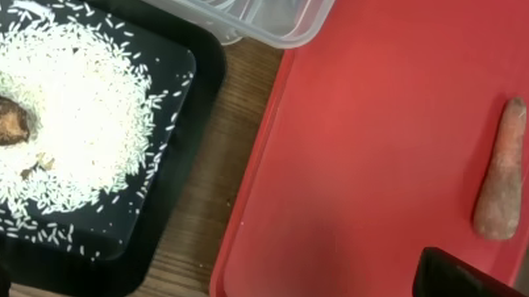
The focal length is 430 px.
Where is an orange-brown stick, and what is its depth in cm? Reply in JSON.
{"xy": [495, 214], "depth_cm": 36.9}
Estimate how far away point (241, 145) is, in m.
0.33
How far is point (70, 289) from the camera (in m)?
0.28
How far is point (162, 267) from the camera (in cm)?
32.2
